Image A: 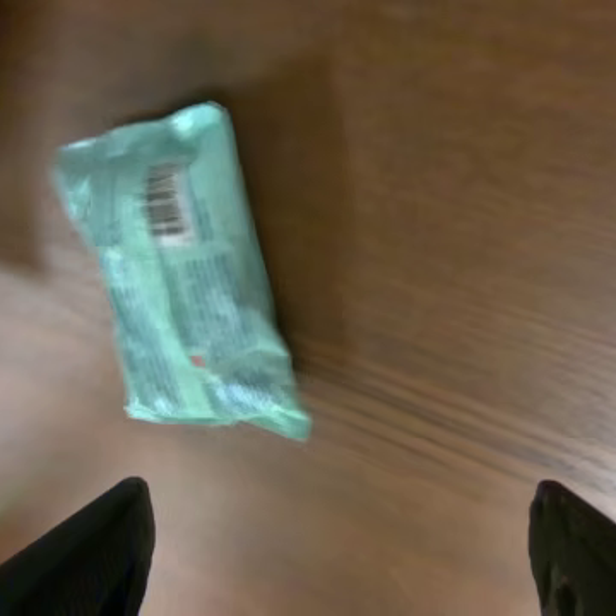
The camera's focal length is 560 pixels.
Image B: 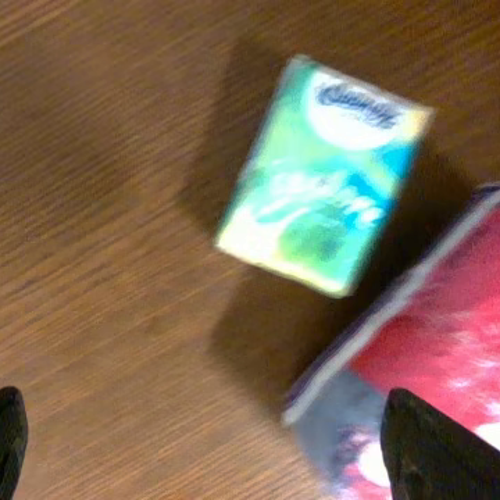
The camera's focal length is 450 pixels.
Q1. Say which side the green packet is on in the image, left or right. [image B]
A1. right

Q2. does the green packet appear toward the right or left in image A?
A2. left

